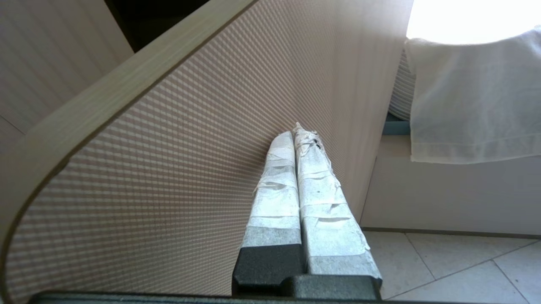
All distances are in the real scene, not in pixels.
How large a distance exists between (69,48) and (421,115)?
26.35 inches

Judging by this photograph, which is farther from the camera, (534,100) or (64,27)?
(534,100)

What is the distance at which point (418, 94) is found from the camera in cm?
52.8

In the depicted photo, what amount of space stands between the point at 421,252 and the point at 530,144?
1.540 feet

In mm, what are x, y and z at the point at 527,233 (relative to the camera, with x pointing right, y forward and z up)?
(763, 796, -235)

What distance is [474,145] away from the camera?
0.55m

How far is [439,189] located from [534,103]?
26.0cm

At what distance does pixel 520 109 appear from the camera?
0.51 m

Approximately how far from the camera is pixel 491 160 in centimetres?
54.7

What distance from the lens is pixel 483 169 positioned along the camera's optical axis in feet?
1.94

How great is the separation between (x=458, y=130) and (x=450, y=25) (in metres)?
0.21

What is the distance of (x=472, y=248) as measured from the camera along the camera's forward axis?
0.84 m

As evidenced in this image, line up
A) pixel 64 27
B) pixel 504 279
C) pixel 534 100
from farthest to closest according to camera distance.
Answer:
pixel 504 279 > pixel 534 100 > pixel 64 27

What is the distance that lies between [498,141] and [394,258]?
48.8 centimetres

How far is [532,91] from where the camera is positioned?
1.591 ft

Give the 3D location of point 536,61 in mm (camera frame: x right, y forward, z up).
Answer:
(451, 454, 158)

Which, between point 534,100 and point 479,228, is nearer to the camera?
point 534,100

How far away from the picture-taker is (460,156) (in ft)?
1.85

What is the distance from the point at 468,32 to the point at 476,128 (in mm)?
190

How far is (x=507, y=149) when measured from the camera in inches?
21.34

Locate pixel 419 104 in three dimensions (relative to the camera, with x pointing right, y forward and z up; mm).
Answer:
(299, 545, 100)

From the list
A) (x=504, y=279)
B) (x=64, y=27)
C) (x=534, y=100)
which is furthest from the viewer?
(x=504, y=279)

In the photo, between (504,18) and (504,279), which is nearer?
(504,18)
